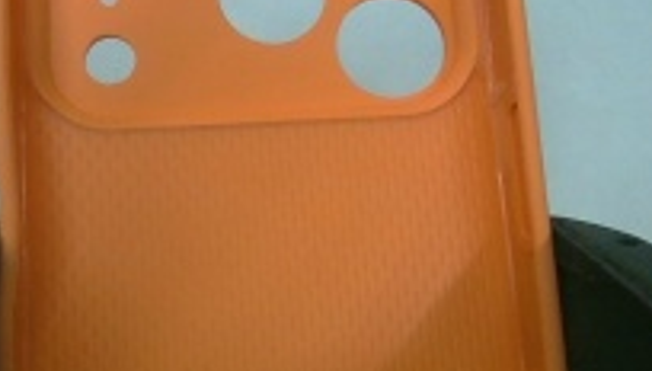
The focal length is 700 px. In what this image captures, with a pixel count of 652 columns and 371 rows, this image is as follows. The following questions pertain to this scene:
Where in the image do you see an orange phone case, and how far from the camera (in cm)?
(276,276), 9.2 cm

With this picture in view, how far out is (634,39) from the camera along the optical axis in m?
0.199

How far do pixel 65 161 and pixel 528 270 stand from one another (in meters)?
0.062

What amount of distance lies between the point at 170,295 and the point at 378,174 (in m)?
0.032

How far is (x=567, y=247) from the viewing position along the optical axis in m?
0.090

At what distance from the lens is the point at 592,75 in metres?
0.191

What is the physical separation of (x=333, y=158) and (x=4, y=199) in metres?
0.044

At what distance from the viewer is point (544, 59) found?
0.193 m

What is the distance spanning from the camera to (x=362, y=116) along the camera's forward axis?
98 millimetres

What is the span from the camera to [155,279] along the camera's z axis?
0.290 feet

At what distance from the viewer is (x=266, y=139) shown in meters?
0.095

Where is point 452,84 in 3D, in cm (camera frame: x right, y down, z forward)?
(1.7, -1.4, 10.0)

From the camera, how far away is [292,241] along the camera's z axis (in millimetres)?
93

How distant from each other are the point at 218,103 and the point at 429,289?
38mm

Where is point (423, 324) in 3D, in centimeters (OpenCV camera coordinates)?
(1.2, 1.8, 9.4)
